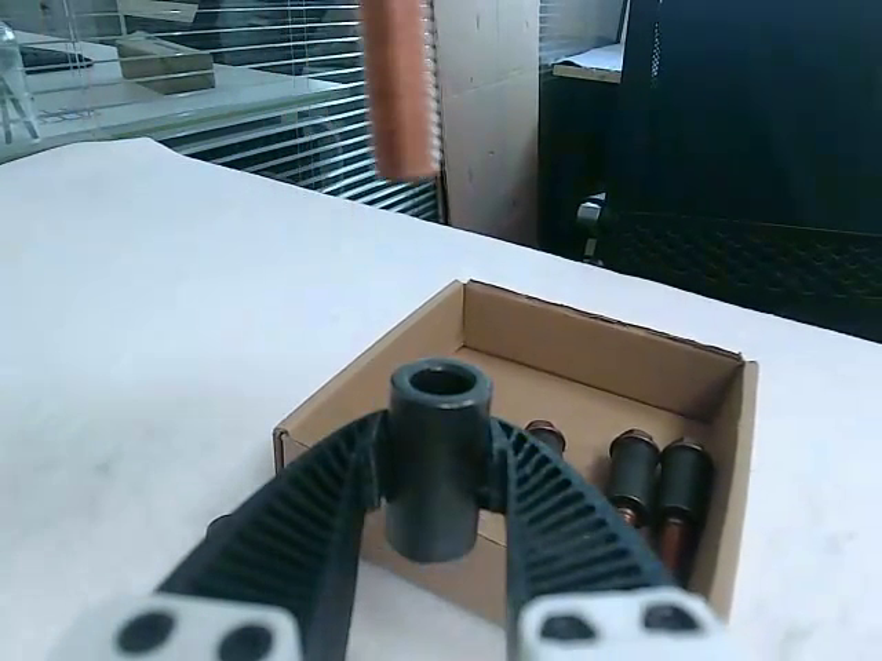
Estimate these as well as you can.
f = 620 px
### What does the sleeve at (438, 415) measure across? Use metres. No need to be exact.
Something like 0.02 m.

### How big is the sleeve at (438, 415) along its longest side? Use metres. No need to be exact.
0.04 m, roughly.

### Give me the depth of the cardboard box at (596, 349). Use metres. No need to be exact.
Looks like 0.31 m.

